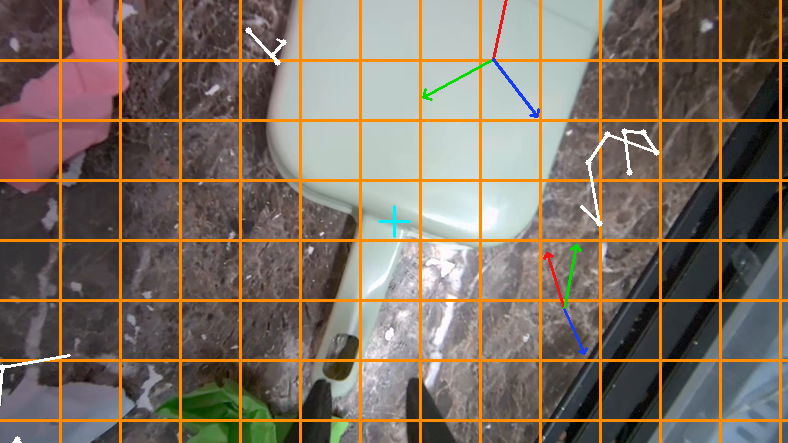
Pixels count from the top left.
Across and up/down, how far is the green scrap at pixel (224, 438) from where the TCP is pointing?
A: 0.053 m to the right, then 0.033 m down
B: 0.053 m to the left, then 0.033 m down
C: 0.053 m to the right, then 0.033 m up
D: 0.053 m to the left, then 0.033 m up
B

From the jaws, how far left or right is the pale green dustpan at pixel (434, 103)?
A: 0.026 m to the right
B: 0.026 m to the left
A

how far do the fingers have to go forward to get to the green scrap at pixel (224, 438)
0.008 m

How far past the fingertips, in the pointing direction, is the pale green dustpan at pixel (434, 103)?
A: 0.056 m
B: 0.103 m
A

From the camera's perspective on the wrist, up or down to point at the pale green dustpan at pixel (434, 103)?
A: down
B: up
B

